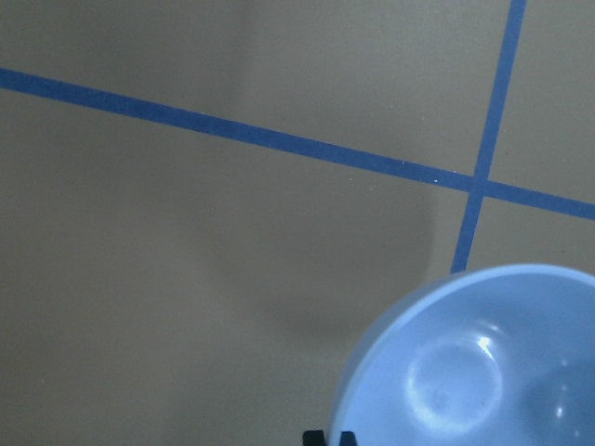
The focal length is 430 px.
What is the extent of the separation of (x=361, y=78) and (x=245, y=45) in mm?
67

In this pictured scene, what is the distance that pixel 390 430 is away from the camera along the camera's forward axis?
19.6 centimetres

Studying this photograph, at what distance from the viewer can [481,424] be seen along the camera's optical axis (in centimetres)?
20.5

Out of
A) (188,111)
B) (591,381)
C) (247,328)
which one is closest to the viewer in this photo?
(591,381)

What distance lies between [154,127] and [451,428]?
0.700 ft

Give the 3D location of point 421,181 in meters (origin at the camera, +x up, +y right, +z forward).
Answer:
(0.026, 0.075, 0.261)

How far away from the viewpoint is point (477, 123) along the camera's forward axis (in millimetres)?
261

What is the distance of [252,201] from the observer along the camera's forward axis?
24.6cm

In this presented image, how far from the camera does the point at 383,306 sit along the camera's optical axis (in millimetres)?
267

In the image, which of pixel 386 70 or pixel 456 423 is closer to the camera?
pixel 456 423

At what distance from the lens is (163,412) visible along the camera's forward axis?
0.25m

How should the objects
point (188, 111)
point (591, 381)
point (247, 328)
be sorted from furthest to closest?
point (247, 328) > point (188, 111) > point (591, 381)

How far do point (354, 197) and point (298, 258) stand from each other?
49 millimetres

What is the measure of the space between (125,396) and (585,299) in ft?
0.79

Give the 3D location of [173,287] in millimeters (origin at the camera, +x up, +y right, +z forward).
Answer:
(-36, -71, 245)

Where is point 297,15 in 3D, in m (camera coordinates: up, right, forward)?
(0.115, 0.000, 0.237)

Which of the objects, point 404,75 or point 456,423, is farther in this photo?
point 404,75

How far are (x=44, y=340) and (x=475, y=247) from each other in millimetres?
259

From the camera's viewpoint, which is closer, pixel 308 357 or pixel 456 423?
pixel 456 423

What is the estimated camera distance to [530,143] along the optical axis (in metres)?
0.27

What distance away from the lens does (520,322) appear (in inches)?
7.73

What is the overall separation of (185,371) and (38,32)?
198 millimetres

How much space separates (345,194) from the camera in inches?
10.01
